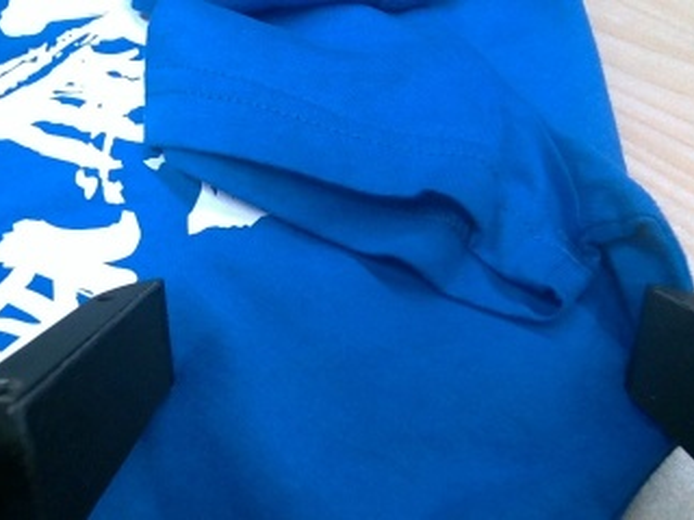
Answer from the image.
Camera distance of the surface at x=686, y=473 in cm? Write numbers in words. seven centimetres
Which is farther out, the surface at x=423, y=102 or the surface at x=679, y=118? the surface at x=679, y=118
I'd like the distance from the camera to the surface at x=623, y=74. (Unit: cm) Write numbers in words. fourteen centimetres
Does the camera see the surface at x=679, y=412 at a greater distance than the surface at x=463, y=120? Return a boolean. false
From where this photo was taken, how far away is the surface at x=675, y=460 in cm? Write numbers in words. eight centimetres
